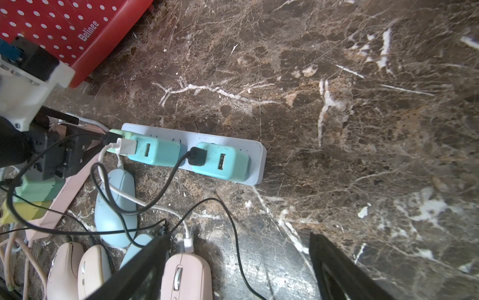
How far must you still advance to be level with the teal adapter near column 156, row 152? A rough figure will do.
Roughly 8 centimetres.
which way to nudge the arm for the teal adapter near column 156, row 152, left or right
Left, that's it.
